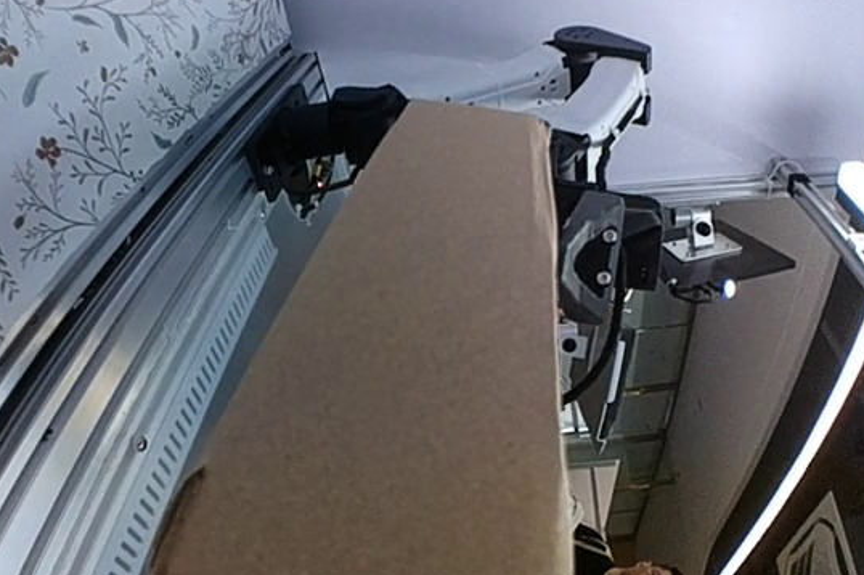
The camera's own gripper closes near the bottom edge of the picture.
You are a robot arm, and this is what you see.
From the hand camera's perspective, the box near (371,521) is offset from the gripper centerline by 3.2 cm up.
